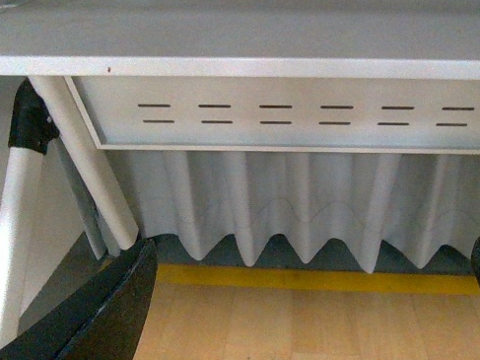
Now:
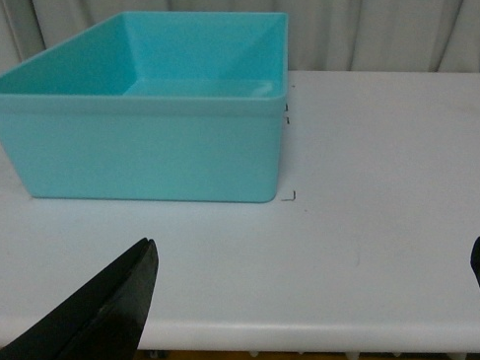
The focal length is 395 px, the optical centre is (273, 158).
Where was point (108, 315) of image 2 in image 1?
on the gripper
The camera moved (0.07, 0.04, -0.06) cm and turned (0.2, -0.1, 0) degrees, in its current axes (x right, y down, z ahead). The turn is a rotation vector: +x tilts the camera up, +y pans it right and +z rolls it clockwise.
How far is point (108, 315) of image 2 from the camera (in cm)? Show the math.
In image 1: it moves with the camera, so can't triangulate
Depth by eye ~ 7.6 cm
